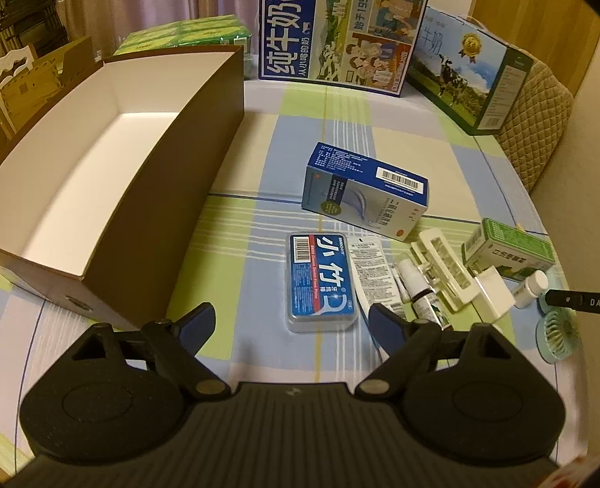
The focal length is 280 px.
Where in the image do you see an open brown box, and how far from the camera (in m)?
(112, 168), 0.319 m

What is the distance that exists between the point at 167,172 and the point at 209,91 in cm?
10.2

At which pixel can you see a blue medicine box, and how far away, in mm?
(365, 195), 259 mm

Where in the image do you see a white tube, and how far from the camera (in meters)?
(371, 270), 0.250 meters

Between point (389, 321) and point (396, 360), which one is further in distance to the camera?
point (389, 321)

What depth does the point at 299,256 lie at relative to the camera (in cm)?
22.4

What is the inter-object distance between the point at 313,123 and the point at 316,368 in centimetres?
34.0

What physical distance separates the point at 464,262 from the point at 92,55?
4.308ft

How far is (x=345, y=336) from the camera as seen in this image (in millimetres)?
229

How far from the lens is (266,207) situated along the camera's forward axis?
11.96 inches

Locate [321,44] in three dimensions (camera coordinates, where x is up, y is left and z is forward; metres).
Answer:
(0.345, -0.047, 0.409)

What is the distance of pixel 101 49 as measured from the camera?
0.74 m

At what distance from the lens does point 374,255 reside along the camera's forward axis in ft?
0.85

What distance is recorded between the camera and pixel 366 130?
0.40 m

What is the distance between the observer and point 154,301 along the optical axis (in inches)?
8.00

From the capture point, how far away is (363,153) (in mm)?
370

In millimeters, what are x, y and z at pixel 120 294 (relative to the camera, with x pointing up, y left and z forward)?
(-35, 113, 152)

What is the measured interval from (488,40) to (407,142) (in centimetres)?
26.5

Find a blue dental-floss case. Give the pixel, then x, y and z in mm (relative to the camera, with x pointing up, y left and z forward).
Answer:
[320, 281], at (-32, -19, 213)

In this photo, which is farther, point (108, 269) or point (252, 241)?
point (252, 241)

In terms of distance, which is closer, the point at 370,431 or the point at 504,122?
the point at 370,431

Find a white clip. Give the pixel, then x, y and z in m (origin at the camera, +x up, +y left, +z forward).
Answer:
(442, 270), at (-0.029, -0.139, 0.238)
